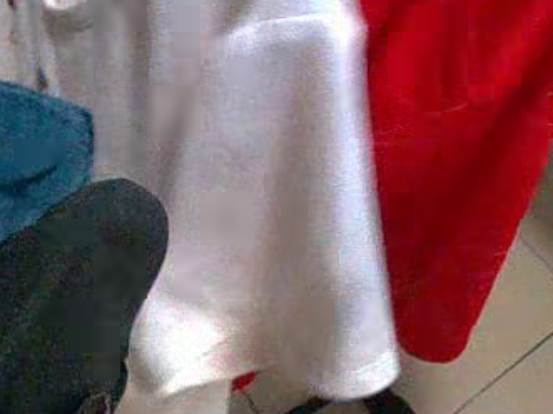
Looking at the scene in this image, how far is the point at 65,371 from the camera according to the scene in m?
0.073

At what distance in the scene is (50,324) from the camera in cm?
7.0

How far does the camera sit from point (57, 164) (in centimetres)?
22.4

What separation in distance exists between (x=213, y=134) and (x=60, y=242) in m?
0.147

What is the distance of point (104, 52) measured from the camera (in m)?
0.286

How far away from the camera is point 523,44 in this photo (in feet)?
0.885

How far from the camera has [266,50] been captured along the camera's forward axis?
200mm

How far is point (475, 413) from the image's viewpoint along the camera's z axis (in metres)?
0.910

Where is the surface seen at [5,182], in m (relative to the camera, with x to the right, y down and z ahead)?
(-0.081, -0.007, 0.210)

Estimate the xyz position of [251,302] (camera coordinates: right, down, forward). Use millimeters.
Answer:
(-9, 36, 258)

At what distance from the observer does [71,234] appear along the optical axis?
0.263 ft

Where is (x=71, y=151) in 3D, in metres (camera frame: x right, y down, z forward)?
(-0.067, -0.018, 0.227)

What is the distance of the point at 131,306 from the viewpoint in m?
0.094
